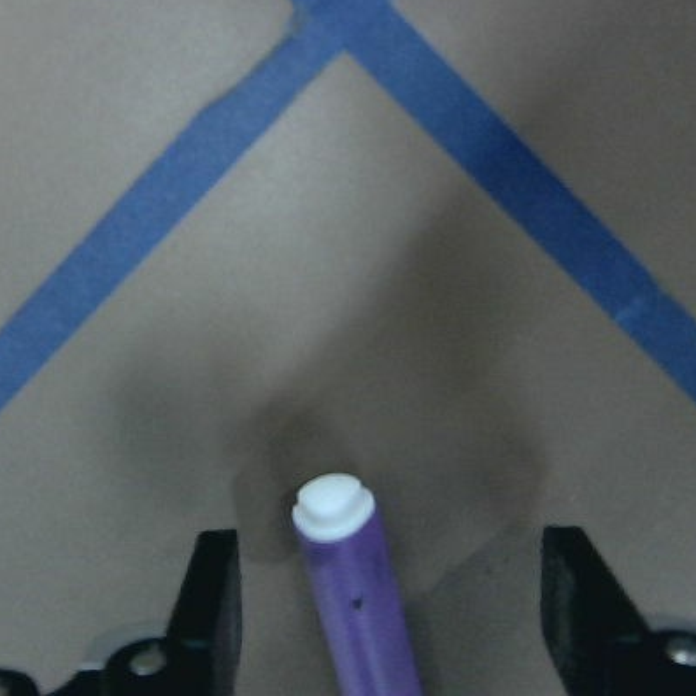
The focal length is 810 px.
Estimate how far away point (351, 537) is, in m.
0.15
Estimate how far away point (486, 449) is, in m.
0.15
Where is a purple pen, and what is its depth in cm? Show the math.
Location: (339, 521)
Edge pixels: (316, 600), (394, 578)
Apparent size = sqrt((394 - 316)^2 + (600 - 578)^2) = 81 px
Actual size: about 1.5 cm
Depth = focal length * actual size / apparent size = 810 * 1.5 / 81 = 15.0 cm
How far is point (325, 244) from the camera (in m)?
0.14
